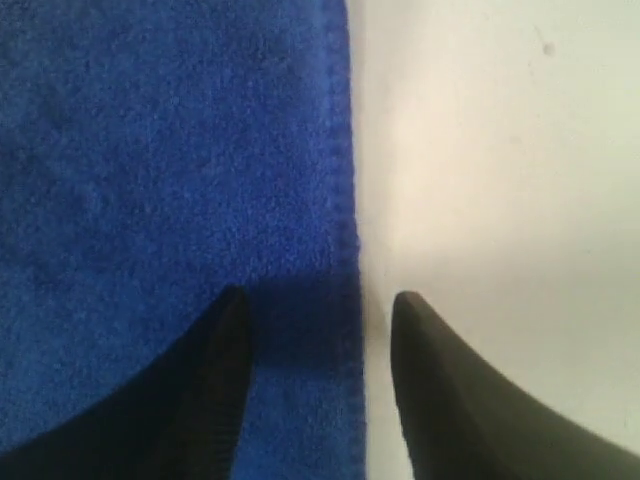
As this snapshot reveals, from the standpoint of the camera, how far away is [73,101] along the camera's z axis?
0.127 metres

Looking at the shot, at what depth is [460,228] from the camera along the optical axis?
0.141 m

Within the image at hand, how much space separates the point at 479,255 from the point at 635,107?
60 millimetres

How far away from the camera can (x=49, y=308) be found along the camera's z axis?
0.130m

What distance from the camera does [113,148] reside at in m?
0.129

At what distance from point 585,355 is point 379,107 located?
0.303 ft

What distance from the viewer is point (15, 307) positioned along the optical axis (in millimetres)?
130

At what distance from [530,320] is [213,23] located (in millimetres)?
120

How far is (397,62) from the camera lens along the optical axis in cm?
13.7

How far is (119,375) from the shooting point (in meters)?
0.133

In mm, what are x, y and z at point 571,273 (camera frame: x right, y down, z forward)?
(73, 16, 143)

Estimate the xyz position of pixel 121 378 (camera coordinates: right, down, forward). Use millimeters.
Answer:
(-53, 43, 133)

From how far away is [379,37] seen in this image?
0.136m

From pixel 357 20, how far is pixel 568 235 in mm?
85

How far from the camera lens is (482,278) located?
5.60 inches

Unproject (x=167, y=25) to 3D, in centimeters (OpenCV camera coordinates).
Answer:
(-3.9, -4.9, 12.8)

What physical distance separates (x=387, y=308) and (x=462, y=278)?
24 mm

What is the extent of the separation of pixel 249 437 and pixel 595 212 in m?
0.117
